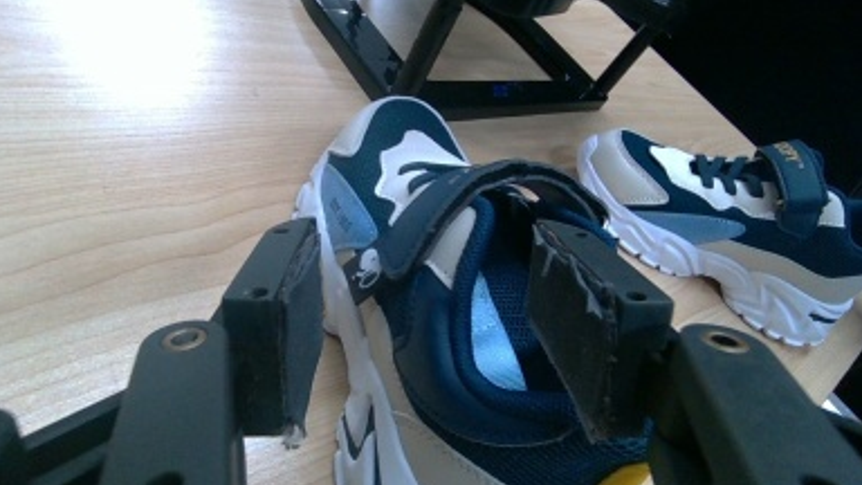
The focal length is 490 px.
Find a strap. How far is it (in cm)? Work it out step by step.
Location: (789, 156)
Edge pixels: (784, 143), (811, 233)
Size in the image = sqrt((811 - 784)**2 + (233 - 143)**2) = 94 px
Physical size ~ 6.0 cm
Distance = focal length * physical size / size in the image = 490 * 6.0 / 94 = 31.3 cm
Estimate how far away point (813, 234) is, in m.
0.304
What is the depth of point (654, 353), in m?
0.076
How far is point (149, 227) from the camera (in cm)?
19.7
